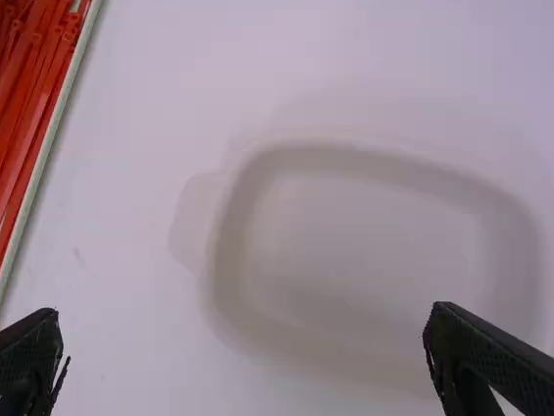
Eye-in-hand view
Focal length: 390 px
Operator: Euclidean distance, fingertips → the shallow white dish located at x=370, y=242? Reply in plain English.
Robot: Distance from the claw tips to the shallow white dish located at x=370, y=242 is estimated at 18.3 centimetres.
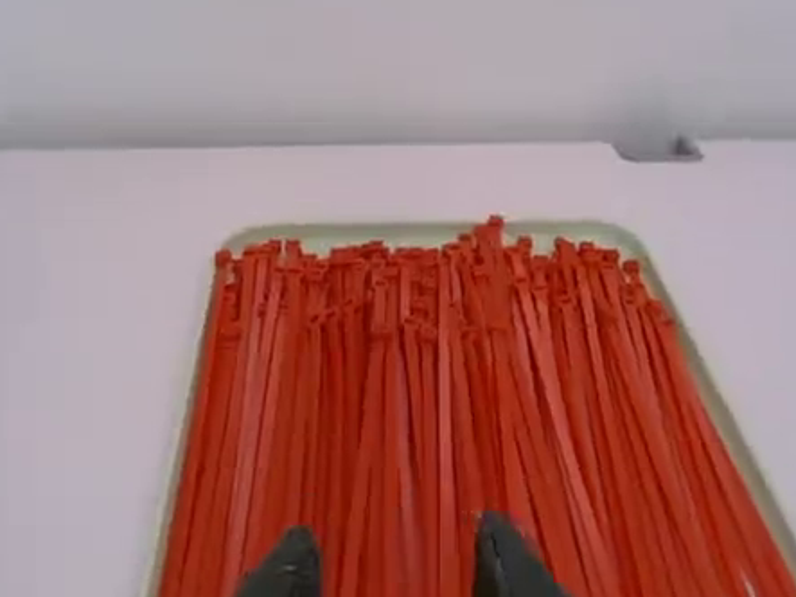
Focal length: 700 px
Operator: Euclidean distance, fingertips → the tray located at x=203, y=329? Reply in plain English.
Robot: Distance from the claw tips to the tray located at x=203, y=329 is estimated at 29.8 centimetres.
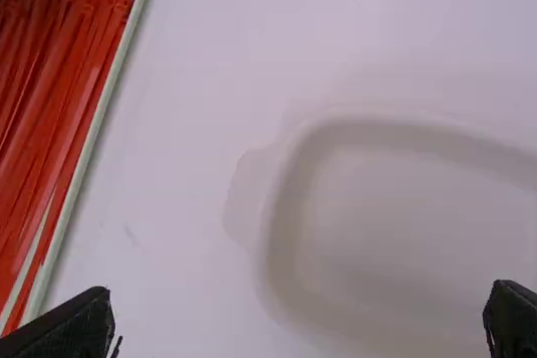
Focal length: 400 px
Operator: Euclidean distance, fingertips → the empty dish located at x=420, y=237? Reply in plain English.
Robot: Distance from the claw tips to the empty dish located at x=420, y=237 is estimated at 17.9 centimetres.
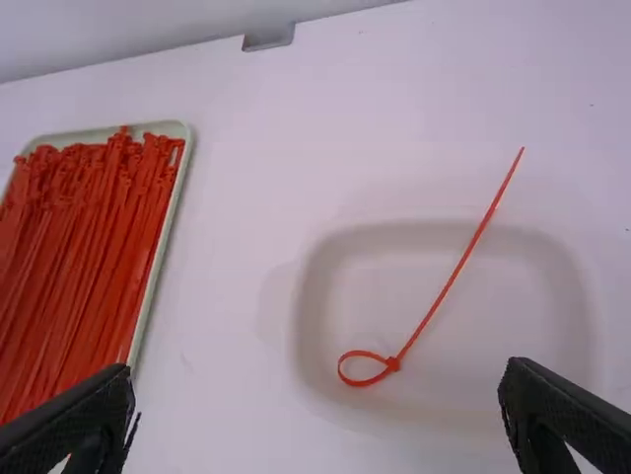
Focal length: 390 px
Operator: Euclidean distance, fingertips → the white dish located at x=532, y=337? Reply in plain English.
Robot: Distance from the claw tips to the white dish located at x=532, y=337 is estimated at 21.6 centimetres.
